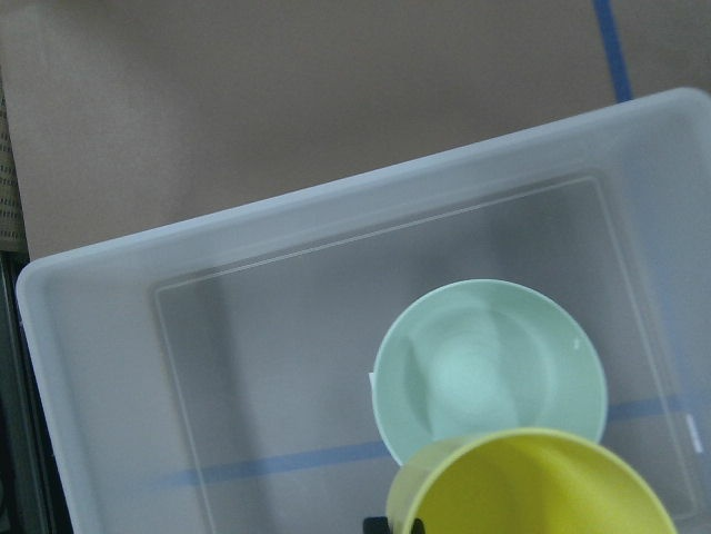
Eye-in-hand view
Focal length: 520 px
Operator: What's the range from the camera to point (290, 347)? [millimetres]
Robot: 325mm.
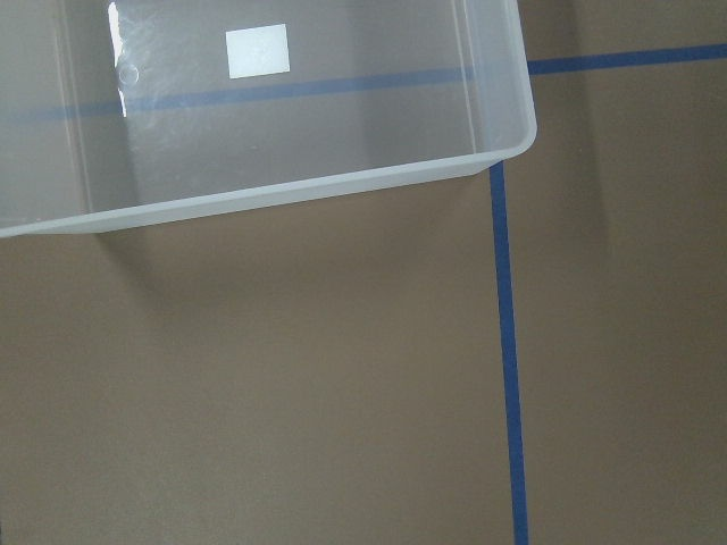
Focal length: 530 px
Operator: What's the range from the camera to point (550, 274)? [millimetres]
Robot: 374mm.
